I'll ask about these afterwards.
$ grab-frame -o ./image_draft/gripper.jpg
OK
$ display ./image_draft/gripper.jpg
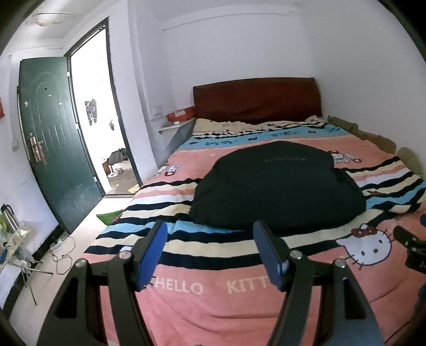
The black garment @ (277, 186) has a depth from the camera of 37.1 cm.
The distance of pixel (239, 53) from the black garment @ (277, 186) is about 183.9 cm.
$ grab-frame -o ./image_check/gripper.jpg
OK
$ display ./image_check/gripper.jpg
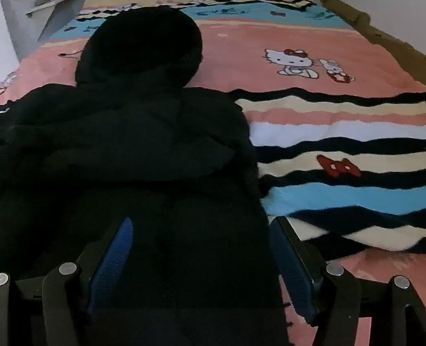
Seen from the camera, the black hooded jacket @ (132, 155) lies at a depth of 30.8 cm.
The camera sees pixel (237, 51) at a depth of 68.6 cm.
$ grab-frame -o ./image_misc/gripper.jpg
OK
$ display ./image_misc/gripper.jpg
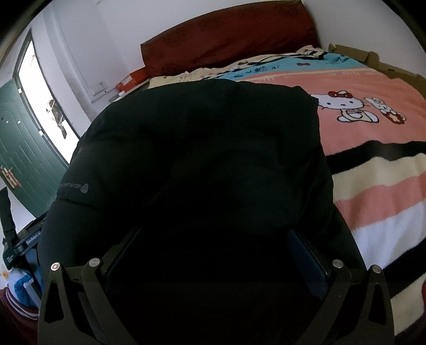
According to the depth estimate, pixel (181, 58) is 103.7 cm from the camera.
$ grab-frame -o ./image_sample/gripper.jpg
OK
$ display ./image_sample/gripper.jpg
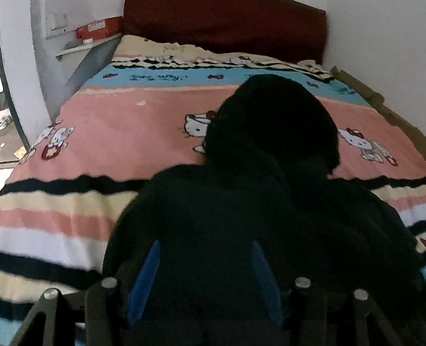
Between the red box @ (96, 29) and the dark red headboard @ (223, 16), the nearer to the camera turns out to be the red box.
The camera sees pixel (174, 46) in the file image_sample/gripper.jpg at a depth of 113.9 cm.
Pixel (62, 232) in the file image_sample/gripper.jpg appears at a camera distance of 24.8 cm.
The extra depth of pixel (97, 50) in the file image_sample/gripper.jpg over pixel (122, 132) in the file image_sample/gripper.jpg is 52.2 cm.
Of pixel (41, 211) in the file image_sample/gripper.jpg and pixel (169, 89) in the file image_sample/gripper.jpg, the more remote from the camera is pixel (169, 89) in the file image_sample/gripper.jpg.
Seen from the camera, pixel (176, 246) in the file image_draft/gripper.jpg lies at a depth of 37.1 cm.
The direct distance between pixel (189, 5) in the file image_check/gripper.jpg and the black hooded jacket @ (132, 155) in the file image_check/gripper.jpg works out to 113.4 cm.
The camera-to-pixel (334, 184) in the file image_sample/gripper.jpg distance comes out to 35.4 cm.
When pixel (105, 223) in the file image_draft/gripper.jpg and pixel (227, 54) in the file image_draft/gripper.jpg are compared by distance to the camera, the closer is pixel (105, 223) in the file image_draft/gripper.jpg.
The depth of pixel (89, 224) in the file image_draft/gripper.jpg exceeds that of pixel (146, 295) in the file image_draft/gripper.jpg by 112.7 cm.
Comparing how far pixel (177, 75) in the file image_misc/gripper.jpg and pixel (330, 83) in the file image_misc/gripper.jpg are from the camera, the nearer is pixel (330, 83) in the file image_misc/gripper.jpg.
